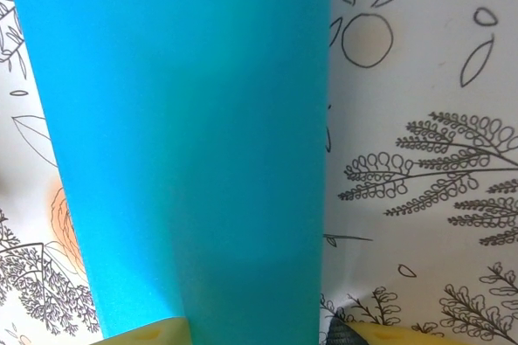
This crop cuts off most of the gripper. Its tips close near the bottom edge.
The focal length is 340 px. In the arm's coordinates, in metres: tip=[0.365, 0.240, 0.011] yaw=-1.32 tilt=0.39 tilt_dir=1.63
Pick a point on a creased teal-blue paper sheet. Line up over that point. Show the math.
Creased teal-blue paper sheet: pixel (184, 98)
Going straight down, the gripper lands at: (269, 330)
Gap right in the picture ≈ -0.017 m
Gap up in the picture ≈ 0.061 m
Picture right, in the arm's axes = (cos(yaw), sin(yaw)) = (cos(-1.32), sin(-1.32)) = (0.248, -0.969)
Picture up, in the arm's axes = (-sin(yaw), cos(yaw)) = (0.969, 0.248)
Move = gap right × picture right + gap up × picture up = -0.017 × (0.248, -0.969) + 0.061 × (0.969, 0.248) = (0.055, 0.032) m
Goal = tip + move = (0.365, 0.240) + (0.055, 0.032) = (0.420, 0.272) m
Distance to move = √(0.055² + 0.032²) = 0.064 m
Lined up already (within 0.02 m)? 0.064 ≥ 0.02, so no
